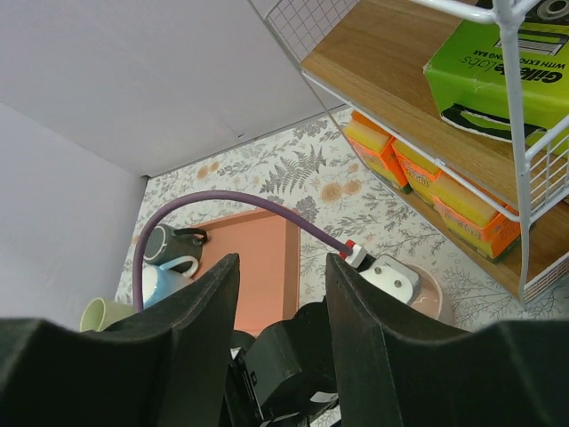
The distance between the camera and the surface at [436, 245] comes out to 480mm.
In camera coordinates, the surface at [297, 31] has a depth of 575mm.
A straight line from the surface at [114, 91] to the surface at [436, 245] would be 701mm long.
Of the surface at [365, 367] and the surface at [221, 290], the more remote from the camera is the surface at [221, 290].
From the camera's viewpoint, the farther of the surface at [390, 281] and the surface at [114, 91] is the surface at [114, 91].
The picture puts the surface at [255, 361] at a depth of 232mm.
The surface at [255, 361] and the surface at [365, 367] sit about 174mm from each other.
